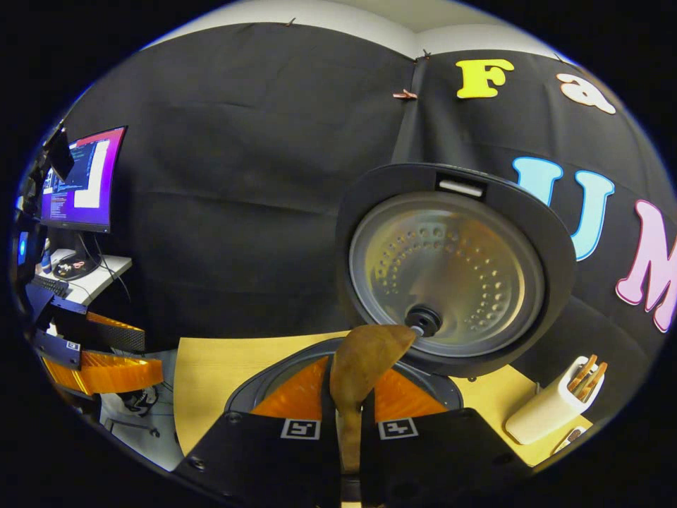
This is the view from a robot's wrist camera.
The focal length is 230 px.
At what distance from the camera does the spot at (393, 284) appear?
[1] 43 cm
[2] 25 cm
[2]
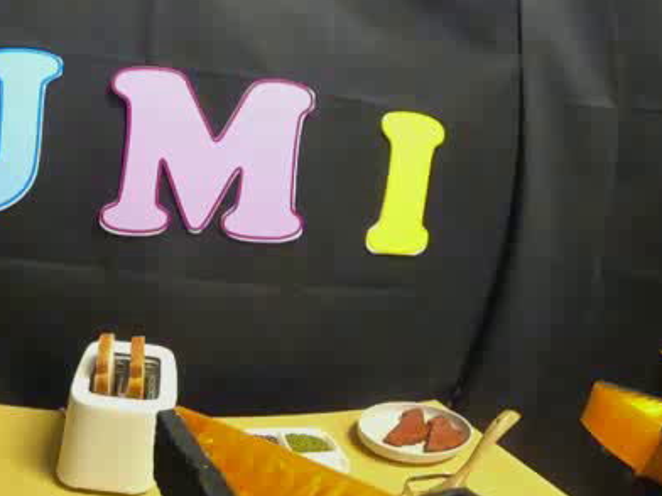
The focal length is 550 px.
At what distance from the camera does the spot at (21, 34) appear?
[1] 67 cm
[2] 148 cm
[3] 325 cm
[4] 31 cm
[1]
